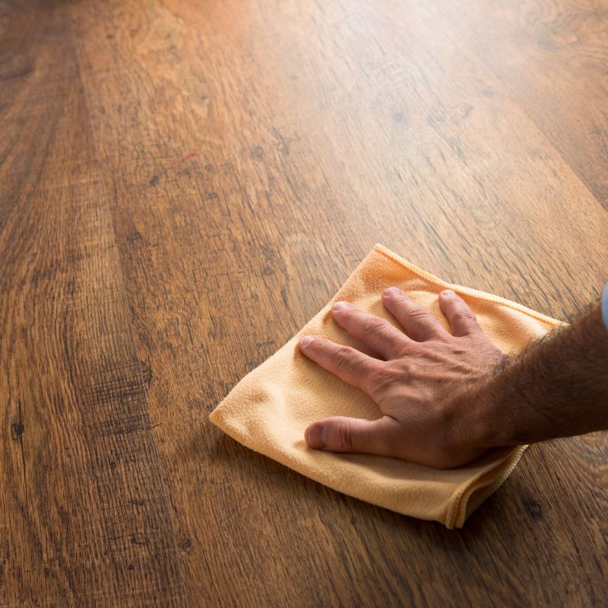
Operator: Is the camera closer to the spot at x=377, y=155 than to the spot at x=287, y=329?
Robot: No.
Operator: What distance is the yellow cloth @ x=326, y=395 from the camera at in centimetres?
Robot: 91.7 cm.
Operator: What's the camera depth reading for the spot at x=336, y=401 in centimetres?
Robot: 91.1 cm.
Operator: Estimate the real-world distance between the spot at x=182, y=332 and the yellow cloth @ x=326, y=395. [centimetres]
Robot: 15.8 cm.
